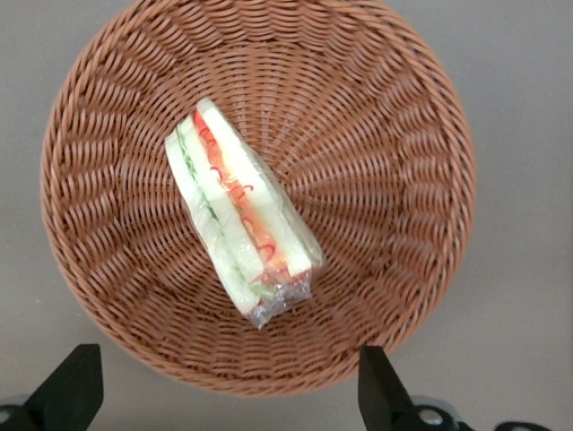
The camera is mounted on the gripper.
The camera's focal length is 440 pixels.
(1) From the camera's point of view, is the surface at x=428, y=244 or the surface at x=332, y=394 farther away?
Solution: It's the surface at x=332, y=394.
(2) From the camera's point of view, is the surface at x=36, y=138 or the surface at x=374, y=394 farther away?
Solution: It's the surface at x=36, y=138.
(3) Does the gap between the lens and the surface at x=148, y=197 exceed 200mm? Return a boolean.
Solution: True
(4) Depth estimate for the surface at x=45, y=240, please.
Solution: Its depth is about 351mm.
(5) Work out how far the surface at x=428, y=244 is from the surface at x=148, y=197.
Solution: Somewhere around 210mm.
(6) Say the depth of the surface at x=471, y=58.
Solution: It's about 333mm away.
